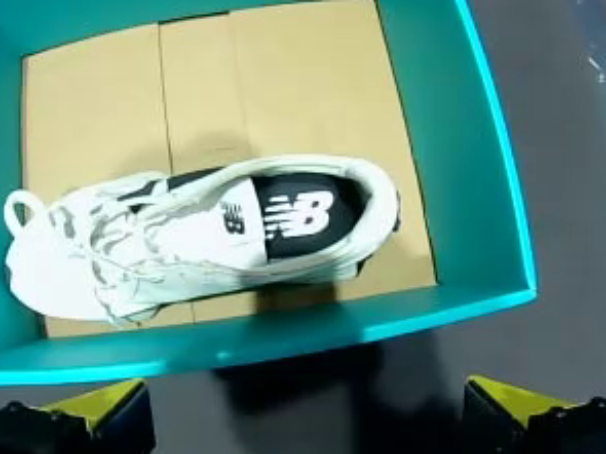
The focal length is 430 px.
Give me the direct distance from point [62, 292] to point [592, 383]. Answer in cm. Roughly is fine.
52

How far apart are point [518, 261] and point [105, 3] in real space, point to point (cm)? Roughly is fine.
38

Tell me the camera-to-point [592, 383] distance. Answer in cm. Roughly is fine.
38

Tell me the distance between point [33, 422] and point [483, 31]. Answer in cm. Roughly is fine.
49

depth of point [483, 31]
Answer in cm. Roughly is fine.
41

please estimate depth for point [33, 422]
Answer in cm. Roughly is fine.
7

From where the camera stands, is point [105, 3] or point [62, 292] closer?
point [62, 292]

